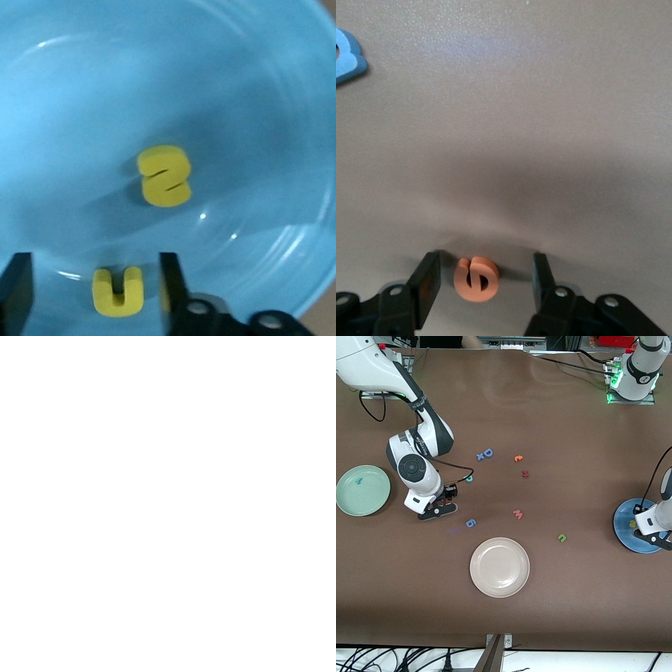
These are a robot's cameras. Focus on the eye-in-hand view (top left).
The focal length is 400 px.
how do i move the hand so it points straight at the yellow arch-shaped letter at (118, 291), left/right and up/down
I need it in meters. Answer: right by 0.010 / down by 0.018
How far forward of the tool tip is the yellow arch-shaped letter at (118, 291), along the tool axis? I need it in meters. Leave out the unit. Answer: 0.017
